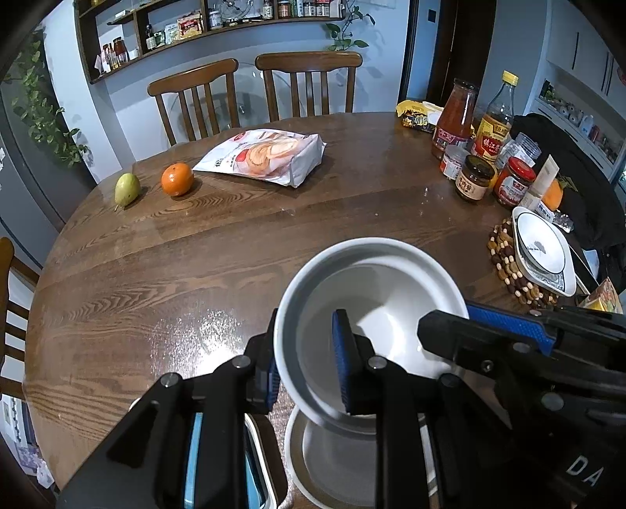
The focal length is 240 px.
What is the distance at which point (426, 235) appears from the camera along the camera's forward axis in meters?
0.32

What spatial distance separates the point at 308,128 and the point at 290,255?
14.18 inches

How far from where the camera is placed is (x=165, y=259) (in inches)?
11.61

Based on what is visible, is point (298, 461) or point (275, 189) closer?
point (298, 461)

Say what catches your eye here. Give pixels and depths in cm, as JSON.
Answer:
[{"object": "bench", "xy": [195, 255], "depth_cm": 29.9}, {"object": "round wooden table", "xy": [219, 250], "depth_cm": 30.2}]

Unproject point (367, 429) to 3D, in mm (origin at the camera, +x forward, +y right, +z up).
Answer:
(74, 21, -67)

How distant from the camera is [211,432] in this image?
0.153 feet

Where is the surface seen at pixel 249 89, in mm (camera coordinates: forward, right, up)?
(1060, -360, 922)

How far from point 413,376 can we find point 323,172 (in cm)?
37.4

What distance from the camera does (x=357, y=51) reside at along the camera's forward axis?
0.99 metres

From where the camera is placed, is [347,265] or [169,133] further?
[169,133]

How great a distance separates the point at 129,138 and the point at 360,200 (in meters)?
1.48

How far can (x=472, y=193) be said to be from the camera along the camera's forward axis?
0.34 m

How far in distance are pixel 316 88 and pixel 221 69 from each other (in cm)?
46.0

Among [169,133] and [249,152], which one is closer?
[249,152]

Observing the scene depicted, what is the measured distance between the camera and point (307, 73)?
31.87 inches

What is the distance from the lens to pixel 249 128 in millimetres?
514

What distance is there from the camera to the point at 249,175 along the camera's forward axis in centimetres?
36.0
